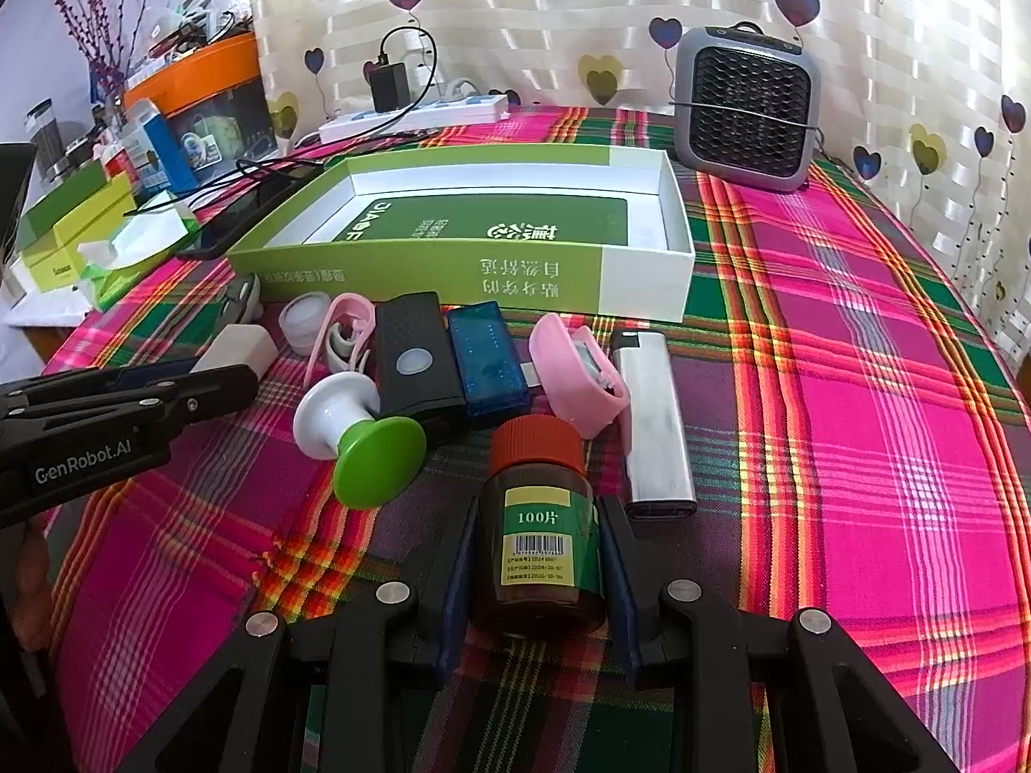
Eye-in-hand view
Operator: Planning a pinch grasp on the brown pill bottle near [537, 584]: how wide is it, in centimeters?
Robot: Approximately 3 cm.
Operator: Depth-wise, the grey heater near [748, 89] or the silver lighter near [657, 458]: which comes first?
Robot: That's the silver lighter.
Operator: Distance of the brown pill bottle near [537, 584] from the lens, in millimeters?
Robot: The brown pill bottle near [537, 584] sits about 84 mm away.
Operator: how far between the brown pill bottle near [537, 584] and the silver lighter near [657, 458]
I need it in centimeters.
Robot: About 6 cm.
